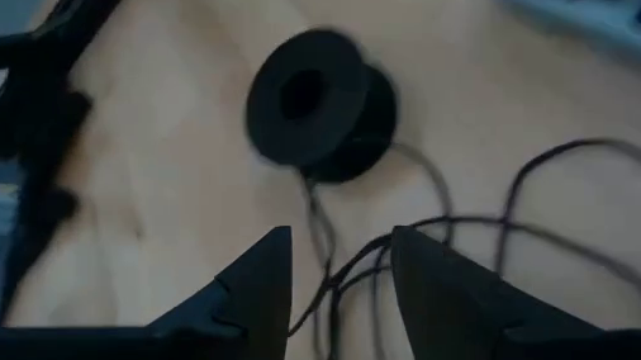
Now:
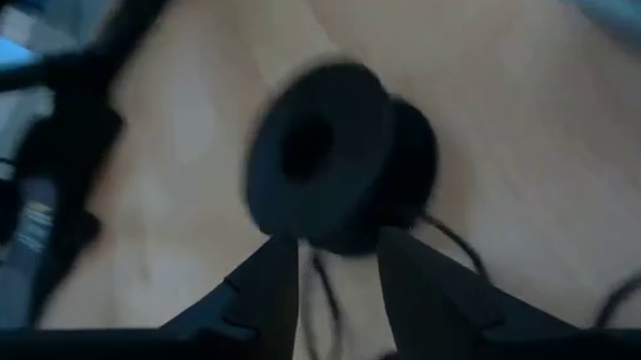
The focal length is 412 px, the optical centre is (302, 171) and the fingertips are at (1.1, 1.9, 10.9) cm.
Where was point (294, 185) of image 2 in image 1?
[291, 124]
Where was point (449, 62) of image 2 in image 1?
[401, 31]
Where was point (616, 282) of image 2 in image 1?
[523, 166]
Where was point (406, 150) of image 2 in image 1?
[376, 99]
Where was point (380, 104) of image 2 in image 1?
[357, 61]
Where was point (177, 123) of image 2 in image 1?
[157, 96]
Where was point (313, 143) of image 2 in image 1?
[304, 91]
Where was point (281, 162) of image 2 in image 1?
[280, 104]
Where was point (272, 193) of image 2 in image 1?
[272, 129]
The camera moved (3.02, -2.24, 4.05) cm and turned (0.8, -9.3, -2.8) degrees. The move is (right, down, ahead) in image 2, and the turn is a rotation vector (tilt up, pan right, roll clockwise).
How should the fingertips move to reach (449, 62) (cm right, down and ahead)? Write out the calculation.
Match in image 1: (401, 31)
Lens distortion: small
Corrected for the turn = (401, 31) rotated by (-0.8, 9.3, 2.8) degrees = (482, 37)
Disparity in x = 482 - 449 = 33 px
Pixels from centre = 482 - 302 = 180 px
Depth = (focal length × move right - pixels from centre × move ahead) / disparity = (412 × 3.02 - 180 × 4.05) / 33 = (1244.24 - 729) / 33 = 515.24 / 33 = 15.6 cm
Right of the camera = (x - centre x) × depth / focal length = (449 - 302) × 15.6 / 412 = 5.6 cm
Down from the camera = (y - centre y) × depth / focal length = (62 - 171) × 15.6 / 412 = -4.1 cm
From the fingertips = (right, down, depth) - fingertips = (5.6, -4.1, 15.6) - (1.1, 1.9, 10.9) = (4.5, -6.0, 4.7) cm
If I closed now, would that point be between the fingertips? no
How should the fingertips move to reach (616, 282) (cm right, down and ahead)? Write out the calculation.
Match in image 1: (523, 166)
Lens distortion: small
Corrected for the turn = (523, 166) rotated by (-0.8, 9.3, 2.8) degrees = (618, 185)
Disparity in y = 185 - 282 = -97 px
Pixels from centre = 185 - 171 = 14 px
Depth = (focal length × move down - pixels from centre × move ahead) / disparity = (412 × (-2.24) - 14 × 4.05) / (-97) = (-922.88 - 56.7) / (-97) = -979.58 / (-97) = 10.1 cm
Right of the camera = (x - centre x) × depth / focal length = (616 - 302) × 10.1 / 412 = 7.7 cm
Down from the camera = (y - centre y) × depth / focal length = (282 - 171) × 10.1 / 412 = 2.7 cm
From the fingertips = (right, down, depth) - fingertips = (7.7, 2.7, 10.1) - (1.1, 1.9, 10.9) = (6.6, 0.8, -0.8) cm
If I closed now, would that point be between the fingertips? no
